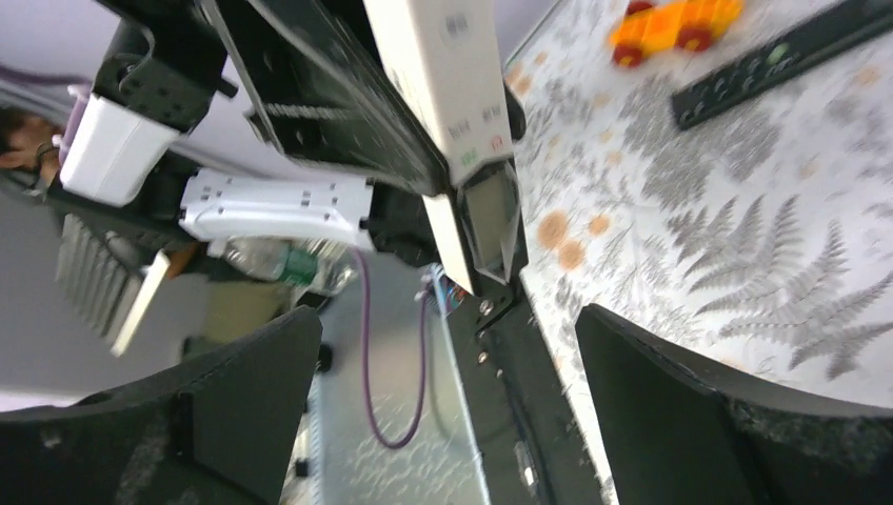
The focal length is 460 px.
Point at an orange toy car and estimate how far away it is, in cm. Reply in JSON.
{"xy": [687, 23], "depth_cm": 37.4}
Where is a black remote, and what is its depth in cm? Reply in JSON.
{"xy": [801, 53], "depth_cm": 31.2}
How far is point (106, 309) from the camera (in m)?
0.792
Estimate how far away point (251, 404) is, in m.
0.098
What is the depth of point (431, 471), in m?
0.503
